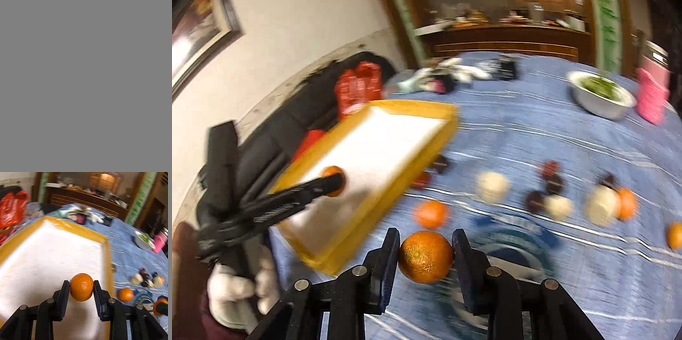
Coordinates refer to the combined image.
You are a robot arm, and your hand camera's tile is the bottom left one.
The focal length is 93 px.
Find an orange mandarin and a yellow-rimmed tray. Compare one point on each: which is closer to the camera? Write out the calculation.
Orange mandarin: at (81, 287), depth ~ 10.7 cm
Yellow-rimmed tray: at (96, 235), depth ~ 30.3 cm
Compare the depths: 10.7 < 30.3
Closer: orange mandarin
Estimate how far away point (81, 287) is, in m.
0.107
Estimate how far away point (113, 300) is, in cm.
7.9
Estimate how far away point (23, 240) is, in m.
0.205
